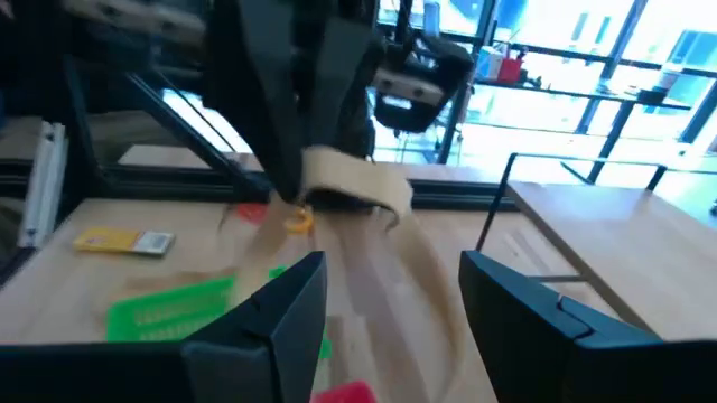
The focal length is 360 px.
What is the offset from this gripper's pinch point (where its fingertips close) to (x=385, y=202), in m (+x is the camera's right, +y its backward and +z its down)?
(-0.004, -0.016, -0.018)

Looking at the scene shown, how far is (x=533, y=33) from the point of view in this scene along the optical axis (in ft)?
10.410

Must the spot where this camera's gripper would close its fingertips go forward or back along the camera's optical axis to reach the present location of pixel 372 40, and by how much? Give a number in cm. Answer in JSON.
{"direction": "forward", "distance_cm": 4.7}

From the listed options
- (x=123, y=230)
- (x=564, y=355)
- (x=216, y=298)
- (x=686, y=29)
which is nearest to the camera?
(x=564, y=355)

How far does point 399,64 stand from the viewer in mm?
187

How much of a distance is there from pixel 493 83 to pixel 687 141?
2356 millimetres

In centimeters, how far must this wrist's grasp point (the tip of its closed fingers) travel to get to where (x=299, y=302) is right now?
4.3

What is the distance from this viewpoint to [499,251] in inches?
21.19

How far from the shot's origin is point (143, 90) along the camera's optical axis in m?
0.433

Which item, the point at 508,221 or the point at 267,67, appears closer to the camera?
the point at 267,67

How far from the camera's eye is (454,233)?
56.3 cm

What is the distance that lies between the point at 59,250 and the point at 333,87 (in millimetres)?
441

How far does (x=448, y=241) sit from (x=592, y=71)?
3.576 metres

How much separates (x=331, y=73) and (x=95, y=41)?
0.351ft

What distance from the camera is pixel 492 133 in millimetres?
3361

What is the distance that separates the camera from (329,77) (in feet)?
0.476

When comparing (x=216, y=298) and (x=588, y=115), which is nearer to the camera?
(x=216, y=298)

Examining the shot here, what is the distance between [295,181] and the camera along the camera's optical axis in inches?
4.77

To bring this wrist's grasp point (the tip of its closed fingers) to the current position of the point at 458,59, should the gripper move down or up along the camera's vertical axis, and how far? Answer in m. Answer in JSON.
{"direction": "up", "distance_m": 0.088}

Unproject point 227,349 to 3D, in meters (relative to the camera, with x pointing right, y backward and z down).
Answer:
(-0.017, -0.043, 0.018)

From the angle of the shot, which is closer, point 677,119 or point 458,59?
point 458,59

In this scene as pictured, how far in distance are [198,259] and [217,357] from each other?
435 millimetres

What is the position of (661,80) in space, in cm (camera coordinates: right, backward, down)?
(217.9, -265.3, -89.0)

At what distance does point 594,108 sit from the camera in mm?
3265

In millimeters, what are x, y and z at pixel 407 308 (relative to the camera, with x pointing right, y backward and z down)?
(47, -414, 123)

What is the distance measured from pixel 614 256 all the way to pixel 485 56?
2.187 metres

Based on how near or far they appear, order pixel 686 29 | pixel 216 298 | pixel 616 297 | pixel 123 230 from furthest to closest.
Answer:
1. pixel 686 29
2. pixel 123 230
3. pixel 216 298
4. pixel 616 297
